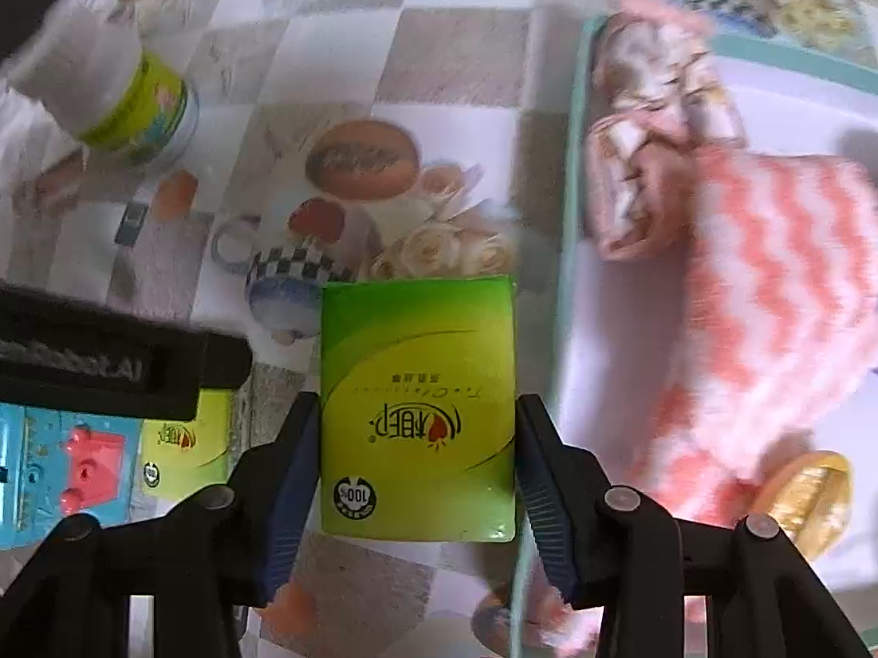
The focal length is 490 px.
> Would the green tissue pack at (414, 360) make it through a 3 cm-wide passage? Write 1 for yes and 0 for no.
0
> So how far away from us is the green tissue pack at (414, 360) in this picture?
Its depth is about 11.0 cm.
